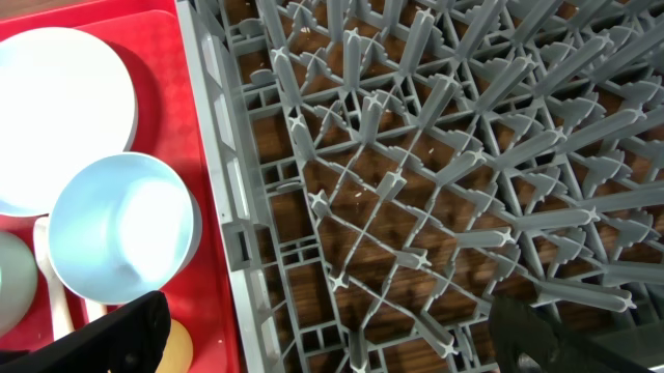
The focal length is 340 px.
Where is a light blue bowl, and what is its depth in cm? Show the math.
Pixel: (123, 228)
Endpoints: (71, 180), (170, 278)
Size in the image = √((170 − 71)² + (278 − 180)²) = 139 px
Actual size ≈ 11.3 cm
Depth = focal length × actual size ÷ size in the image = 340 × 11.3 ÷ 139 = 27.6 cm
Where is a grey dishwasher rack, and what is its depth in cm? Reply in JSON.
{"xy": [416, 155], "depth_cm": 30.5}
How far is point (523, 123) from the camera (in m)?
0.279
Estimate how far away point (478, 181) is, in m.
0.296
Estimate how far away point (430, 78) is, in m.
0.296
